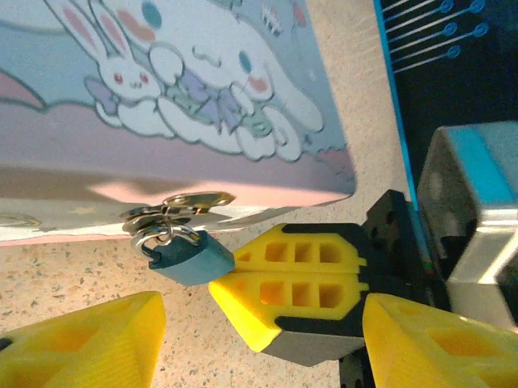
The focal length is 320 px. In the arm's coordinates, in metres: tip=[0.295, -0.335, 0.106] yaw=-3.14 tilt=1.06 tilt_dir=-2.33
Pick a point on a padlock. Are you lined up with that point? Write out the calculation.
Padlock: at (182, 262)
Spot straight below the gripper: (113, 288)
Error right in the picture ~ -0.009 m (as if seen from straight overhead; perspective puts the point's pixel right of the landing spot)
Error up in the picture ~ 0.013 m
Picture right, in the arm's axes = (cos(yaw), sin(yaw)) = (cos(-3.14), sin(-3.14)) = (-1.000, -0.002)
Picture up, in the arm's axes = (-sin(yaw), cos(yaw)) = (0.002, -1.000)
Move = error right * picture right + error up * picture up = -0.009 * (-1.000, -0.002) + 0.013 * (0.002, -1.000) = (0.009, -0.013) m
Target = tip + move = (0.295, -0.335) + (0.009, -0.013) = (0.304, -0.348) m
Distance to move = sqrt(0.009**2 + (-0.013)**2) = 0.016 m
Lined up (within 0.02 m)? 0.016 < 0.02, so yes
